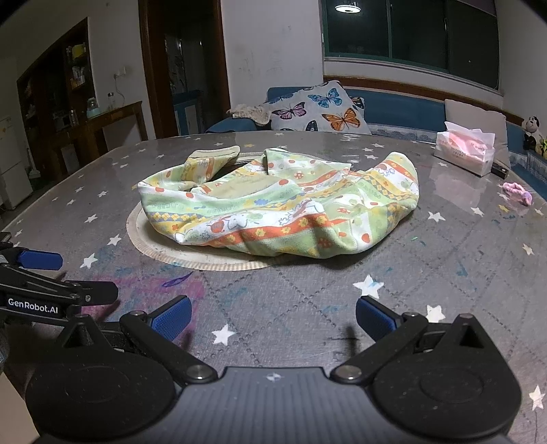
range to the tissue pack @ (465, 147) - 37.9cm
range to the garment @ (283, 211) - 22.8cm
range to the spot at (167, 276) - 21.6cm
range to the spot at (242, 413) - 4.3cm
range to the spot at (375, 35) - 182.3cm
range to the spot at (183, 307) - 11.8cm
